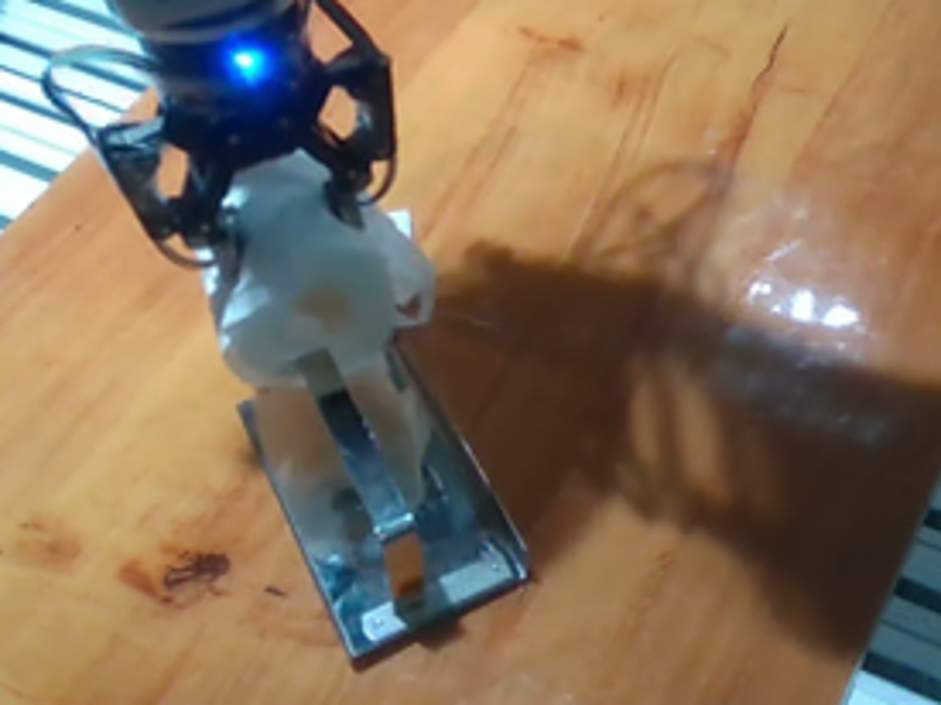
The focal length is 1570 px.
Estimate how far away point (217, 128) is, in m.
0.757
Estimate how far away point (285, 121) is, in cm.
76.3
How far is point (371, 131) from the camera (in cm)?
80.0
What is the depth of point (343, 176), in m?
0.810
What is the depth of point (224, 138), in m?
0.753
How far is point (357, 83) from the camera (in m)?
0.788
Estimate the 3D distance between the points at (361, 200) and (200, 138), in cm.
10.2
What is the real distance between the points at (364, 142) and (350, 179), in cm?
2.1
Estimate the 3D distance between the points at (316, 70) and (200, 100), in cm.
6.6
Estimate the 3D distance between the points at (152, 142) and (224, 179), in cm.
3.8
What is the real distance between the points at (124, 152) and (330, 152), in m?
0.098
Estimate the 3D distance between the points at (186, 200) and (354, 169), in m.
0.085
